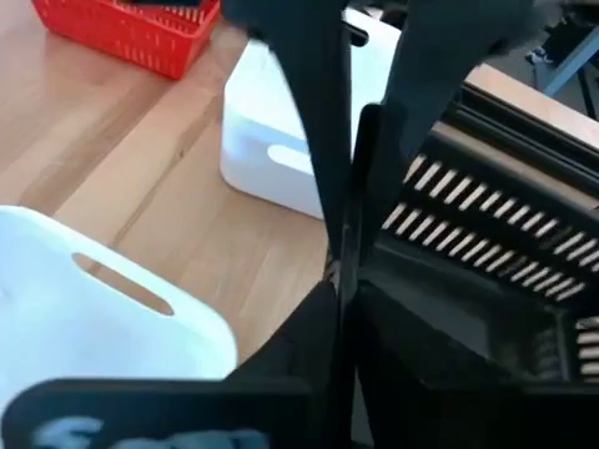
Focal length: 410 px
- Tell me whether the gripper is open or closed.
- The gripper looks closed.
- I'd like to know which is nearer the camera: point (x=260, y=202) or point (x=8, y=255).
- point (x=8, y=255)
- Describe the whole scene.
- A dark gripper is held over a light wooden surface with several plastic containers around it. White bins with oval handle holes sit on the left and towards the top, a black slotted basket is on the right, and part of a red basket shows at the top left.
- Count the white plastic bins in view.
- Two white bins.
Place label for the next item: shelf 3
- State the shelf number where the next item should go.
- The next item should go on shelf 3.
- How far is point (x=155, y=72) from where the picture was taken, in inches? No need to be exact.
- 12 inches
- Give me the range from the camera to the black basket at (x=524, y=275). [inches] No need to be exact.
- 9 inches
